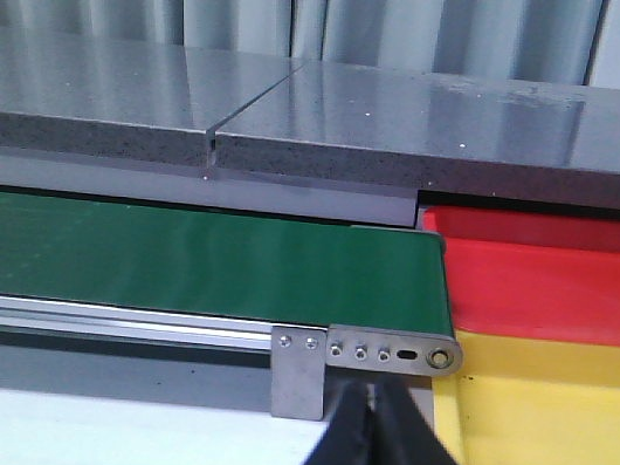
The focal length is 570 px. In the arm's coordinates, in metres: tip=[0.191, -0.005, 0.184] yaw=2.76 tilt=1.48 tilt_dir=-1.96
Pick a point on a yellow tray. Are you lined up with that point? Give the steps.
Yellow tray: at (612, 450)
Going straight down, the gripper lands: below the image
Gap right in the image ≈ 0.150 m
Gap up in the image ≈ 0.185 m
Image right, in the arm's axes = (cos(yaw), sin(yaw)) = (cos(2.76), sin(2.76)) = (-0.928, 0.372)
Image up, in the arm's axes = (-sin(yaw), cos(yaw)) = (-0.372, -0.928)
Move = gap right × image right + gap up × image up = 0.150 × (-0.928, 0.372) + 0.185 × (-0.372, -0.928) = (-0.208, -0.116) m
Goal = tip + move = (0.191, -0.005) + (-0.208, -0.116) = (-0.017, -0.121) m
Distance to move = √((-0.208)² + (-0.116)²) = 0.238 m
Lined up (within 0.02 m)? 0.238 ≥ 0.02, so no
